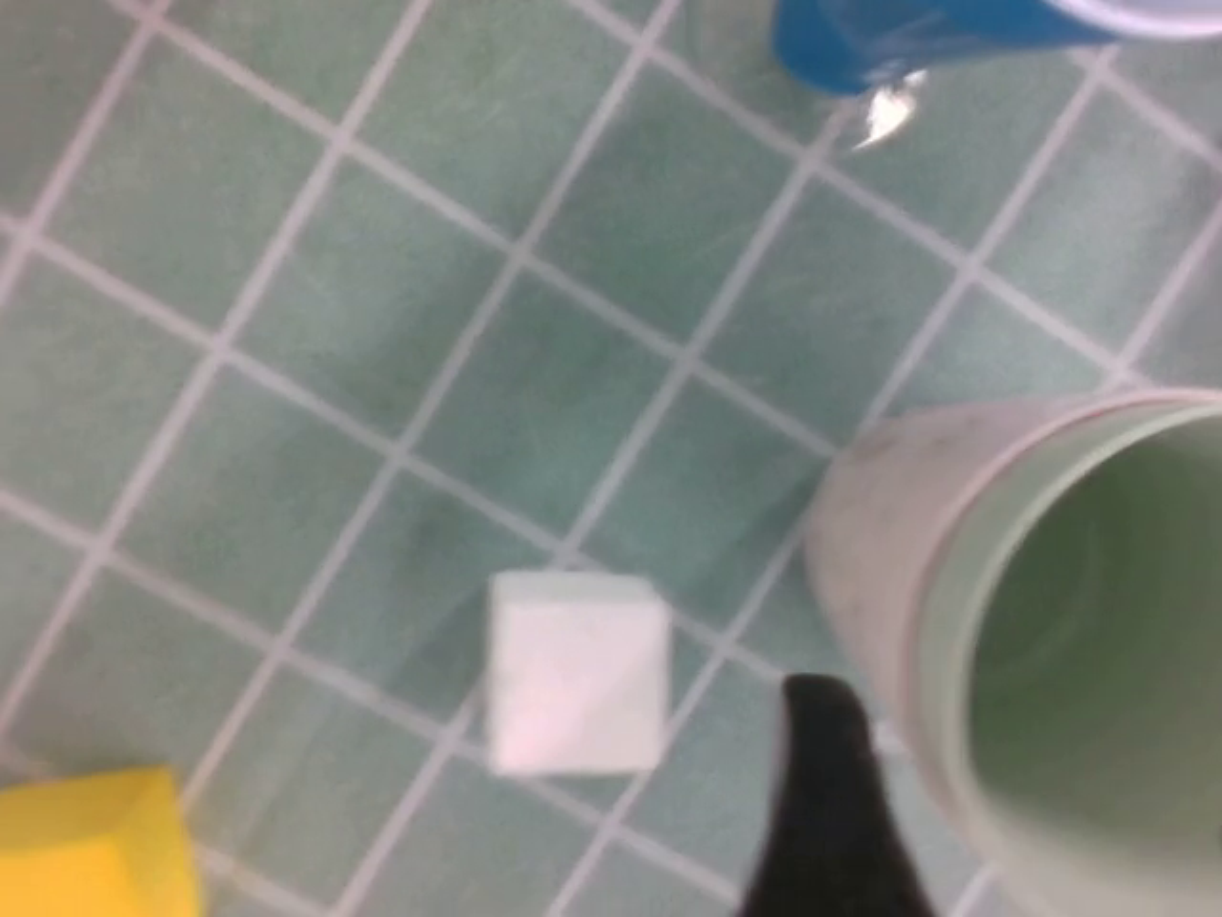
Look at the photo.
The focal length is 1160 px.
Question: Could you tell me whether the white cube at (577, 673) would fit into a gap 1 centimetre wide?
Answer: No.

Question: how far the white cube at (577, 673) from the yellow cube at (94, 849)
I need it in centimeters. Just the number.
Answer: 9.1

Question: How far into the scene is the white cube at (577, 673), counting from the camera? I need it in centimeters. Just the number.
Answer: 22.2

